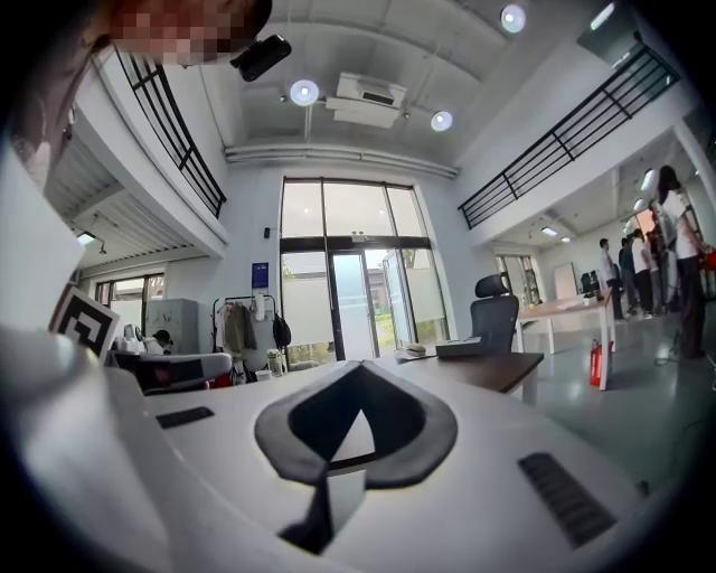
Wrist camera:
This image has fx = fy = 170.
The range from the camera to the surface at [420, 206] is 414 cm.
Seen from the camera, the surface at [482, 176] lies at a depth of 329 cm.
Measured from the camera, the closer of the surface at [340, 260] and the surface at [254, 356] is the surface at [254, 356].
